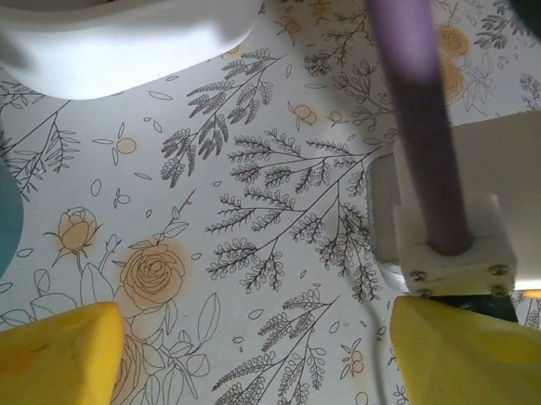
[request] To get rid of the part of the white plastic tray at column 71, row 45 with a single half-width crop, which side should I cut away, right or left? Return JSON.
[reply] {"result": "left"}
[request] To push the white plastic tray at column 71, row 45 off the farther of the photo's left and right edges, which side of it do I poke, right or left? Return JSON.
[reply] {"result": "left"}
